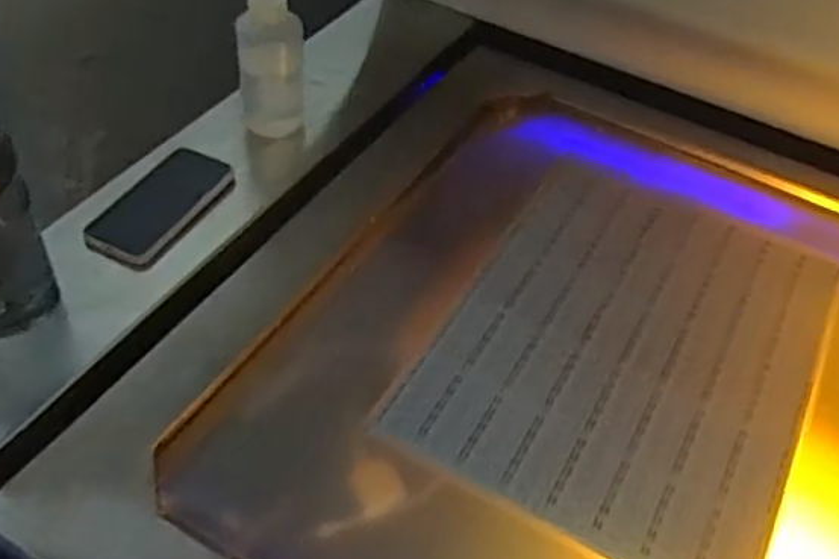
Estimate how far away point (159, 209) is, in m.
0.881
